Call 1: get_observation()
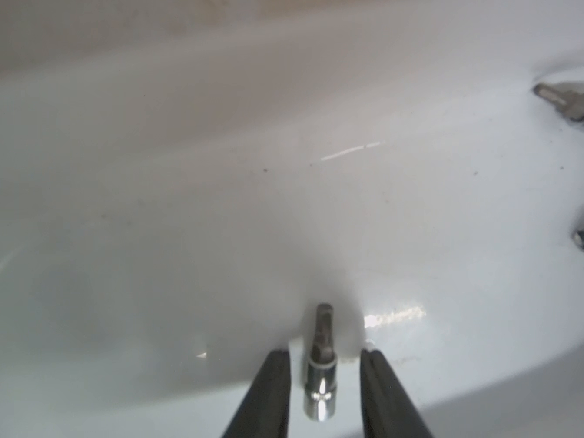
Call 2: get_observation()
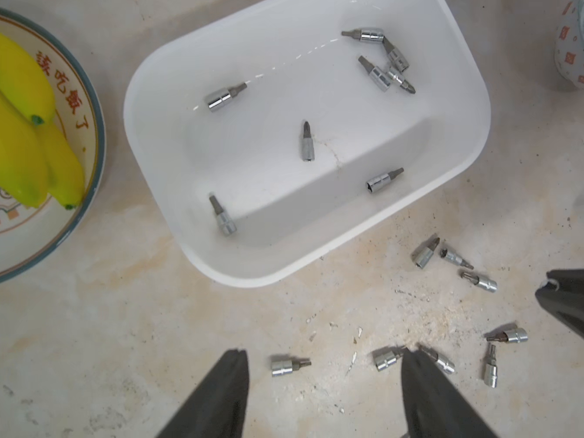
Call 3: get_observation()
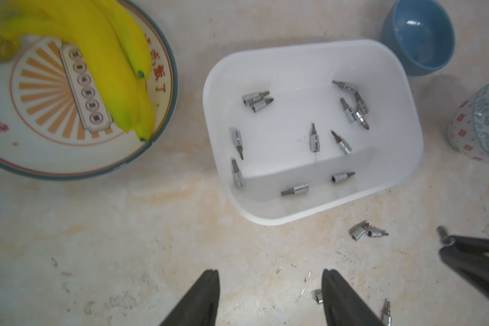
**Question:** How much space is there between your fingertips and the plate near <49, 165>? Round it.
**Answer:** 0.23 meters

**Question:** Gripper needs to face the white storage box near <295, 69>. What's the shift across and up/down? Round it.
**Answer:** right: 0.04 meters and up: 0.08 meters

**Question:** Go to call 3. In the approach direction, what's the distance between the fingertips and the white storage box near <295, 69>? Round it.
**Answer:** 0.19 meters

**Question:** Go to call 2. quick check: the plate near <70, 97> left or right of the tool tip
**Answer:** left

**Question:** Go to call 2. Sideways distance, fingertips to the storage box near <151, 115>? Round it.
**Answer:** left: 0.12 meters

